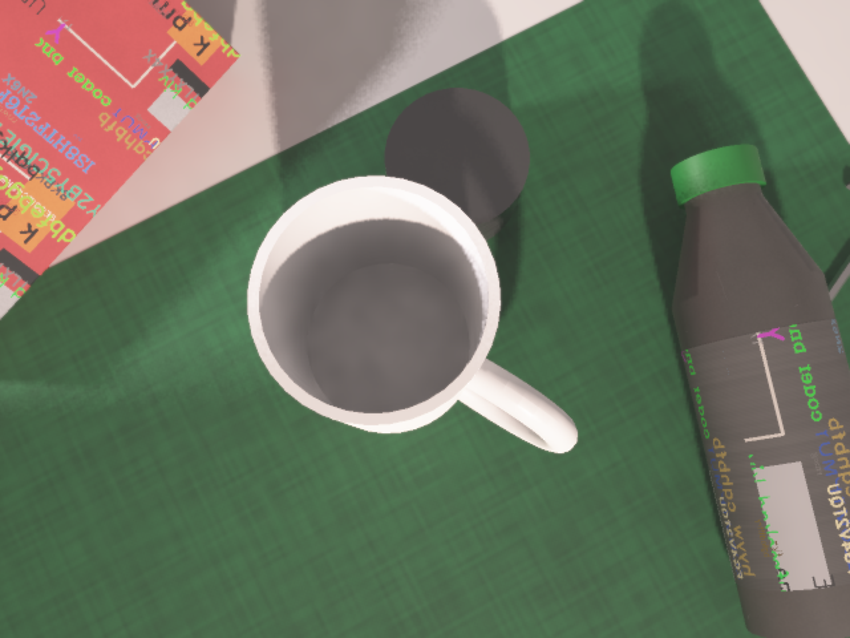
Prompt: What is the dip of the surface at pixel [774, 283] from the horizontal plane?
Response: 3°.

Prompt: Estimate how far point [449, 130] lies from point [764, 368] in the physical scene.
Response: 131 mm.

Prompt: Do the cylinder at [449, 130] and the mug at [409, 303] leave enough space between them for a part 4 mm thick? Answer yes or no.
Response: Yes.

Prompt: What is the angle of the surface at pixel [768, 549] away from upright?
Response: 40°.

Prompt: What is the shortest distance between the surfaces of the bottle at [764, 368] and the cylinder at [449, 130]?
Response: 51 mm.

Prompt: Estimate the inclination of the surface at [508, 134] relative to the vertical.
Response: 90°.

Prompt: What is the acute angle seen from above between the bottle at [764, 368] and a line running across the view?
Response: 79°.

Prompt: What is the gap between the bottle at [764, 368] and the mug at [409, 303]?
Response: 51 mm.

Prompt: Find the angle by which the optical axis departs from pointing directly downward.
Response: 9°.

